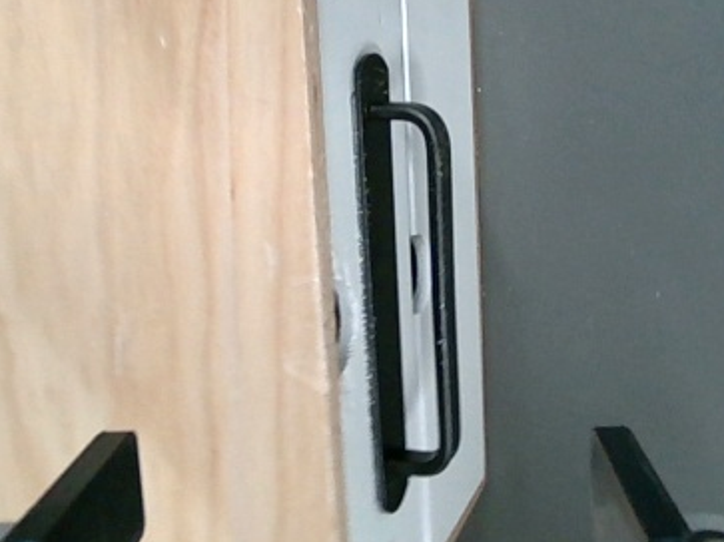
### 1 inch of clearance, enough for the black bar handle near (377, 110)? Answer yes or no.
no

